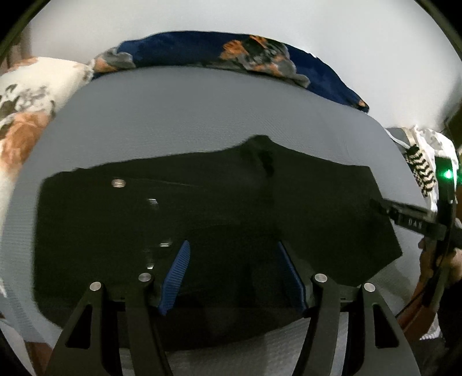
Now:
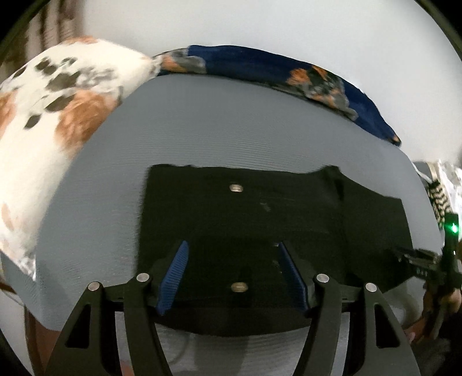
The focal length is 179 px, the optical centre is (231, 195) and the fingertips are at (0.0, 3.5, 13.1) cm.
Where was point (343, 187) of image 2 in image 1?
[273, 160]
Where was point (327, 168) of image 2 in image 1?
[250, 140]
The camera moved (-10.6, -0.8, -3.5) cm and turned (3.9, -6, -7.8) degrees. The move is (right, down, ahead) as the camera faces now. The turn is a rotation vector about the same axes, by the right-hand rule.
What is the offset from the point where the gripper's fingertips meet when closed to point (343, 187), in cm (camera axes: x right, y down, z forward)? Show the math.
In image 1: (273, 160)
Lens distortion: too large to triangulate
Depth ≈ 27.4 cm
Right of the camera ≈ 20.2 cm
Down from the camera ≈ -1.5 cm
Offset = (right, down, depth) - fingertips = (20.2, -1.5, 27.4) - (0.0, 3.5, 13.1) = (20.2, -5.0, 14.3) cm
Between the fingers? no
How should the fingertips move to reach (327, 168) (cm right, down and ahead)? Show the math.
In image 1: (250, 140)
Lens distortion: too large to triangulate
Depth ≈ 28.8 cm
Right of the camera ≈ 17.6 cm
Down from the camera ≈ -4.9 cm
Offset = (right, down, depth) - fingertips = (17.6, -4.9, 28.8) - (0.0, 3.5, 13.1) = (17.6, -8.4, 15.7) cm
Between the fingers? no
